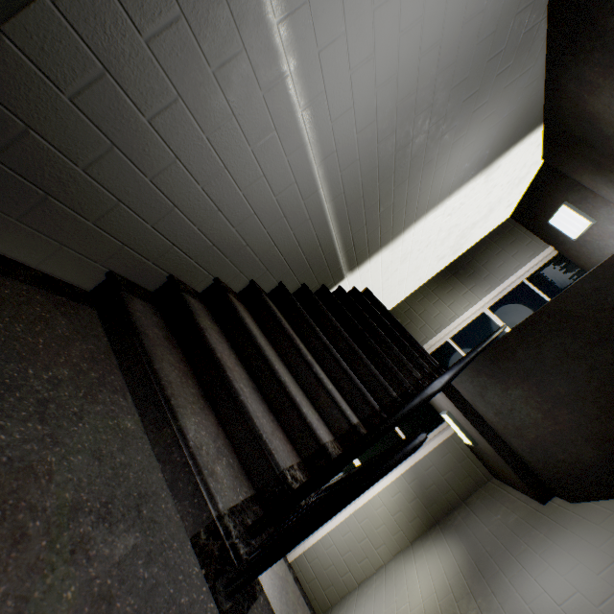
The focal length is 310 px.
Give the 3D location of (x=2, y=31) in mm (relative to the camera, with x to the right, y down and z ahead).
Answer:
(-878, -795, 885)

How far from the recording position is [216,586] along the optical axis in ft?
3.67

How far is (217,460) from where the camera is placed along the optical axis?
1328 millimetres

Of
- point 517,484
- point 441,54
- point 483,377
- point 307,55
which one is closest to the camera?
point 307,55

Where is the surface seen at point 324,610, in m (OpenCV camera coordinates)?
(0.27, 4.54, 4.59)

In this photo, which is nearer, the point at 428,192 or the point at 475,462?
the point at 428,192

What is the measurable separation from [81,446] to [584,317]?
309 cm

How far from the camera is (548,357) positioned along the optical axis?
8.46 feet

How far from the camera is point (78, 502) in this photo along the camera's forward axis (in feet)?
2.96

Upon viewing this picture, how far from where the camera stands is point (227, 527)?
112 cm

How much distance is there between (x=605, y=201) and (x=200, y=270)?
5464 millimetres

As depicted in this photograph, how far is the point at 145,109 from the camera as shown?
4.02 feet

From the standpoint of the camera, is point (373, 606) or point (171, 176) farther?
point (373, 606)

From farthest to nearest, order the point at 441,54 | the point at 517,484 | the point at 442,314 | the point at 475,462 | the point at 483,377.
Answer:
the point at 442,314 → the point at 475,462 → the point at 517,484 → the point at 483,377 → the point at 441,54

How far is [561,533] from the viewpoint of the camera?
2.63 m

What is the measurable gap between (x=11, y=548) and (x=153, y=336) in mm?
977

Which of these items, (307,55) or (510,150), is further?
(510,150)

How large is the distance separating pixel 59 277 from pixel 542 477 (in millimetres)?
4385

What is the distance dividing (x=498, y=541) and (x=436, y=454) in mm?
1750

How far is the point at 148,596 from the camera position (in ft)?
2.94

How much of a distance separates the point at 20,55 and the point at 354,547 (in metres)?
6.11

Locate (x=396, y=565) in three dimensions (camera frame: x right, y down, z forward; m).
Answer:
(1.25, 3.61, 4.29)

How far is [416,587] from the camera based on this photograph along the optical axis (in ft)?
11.3
